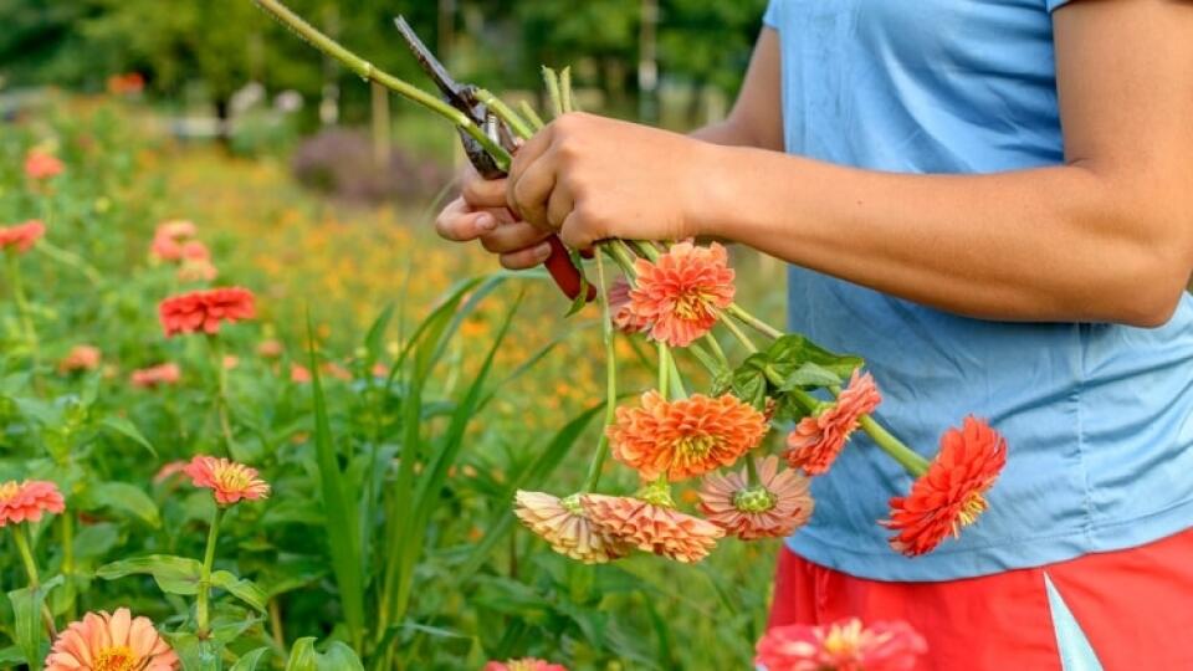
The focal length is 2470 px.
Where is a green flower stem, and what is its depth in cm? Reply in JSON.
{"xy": [609, 379], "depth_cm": 124.9}
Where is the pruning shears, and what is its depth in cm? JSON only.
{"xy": [484, 158], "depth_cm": 143.1}
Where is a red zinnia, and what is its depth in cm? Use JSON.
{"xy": [948, 488], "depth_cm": 119.7}
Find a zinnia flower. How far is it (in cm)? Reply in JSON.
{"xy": [685, 434], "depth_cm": 120.1}
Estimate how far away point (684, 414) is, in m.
1.193
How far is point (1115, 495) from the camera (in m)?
1.342
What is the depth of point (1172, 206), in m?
1.236
